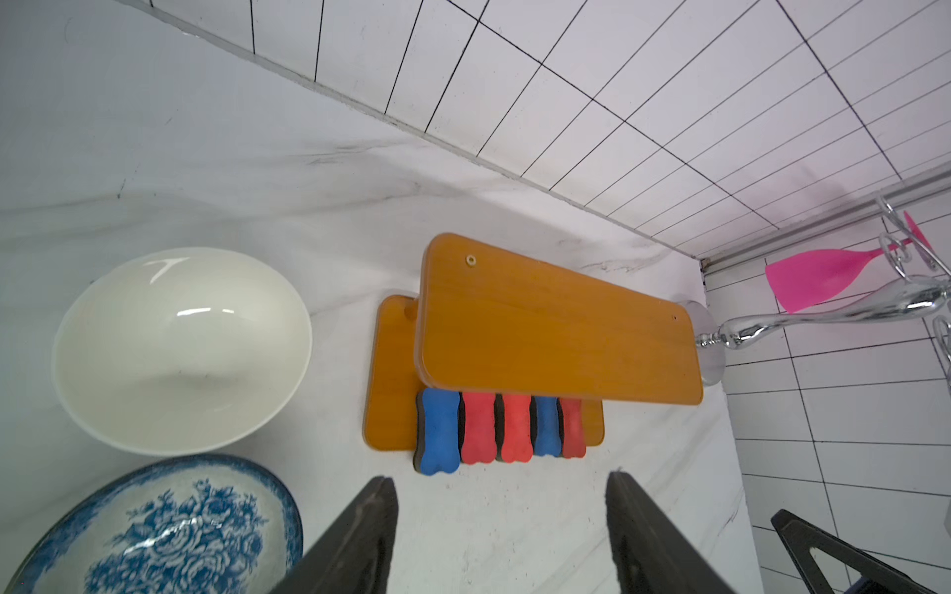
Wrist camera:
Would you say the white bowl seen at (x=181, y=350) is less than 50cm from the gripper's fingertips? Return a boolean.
True

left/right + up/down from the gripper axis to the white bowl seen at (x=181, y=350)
Left 22.5cm, down 5.3cm

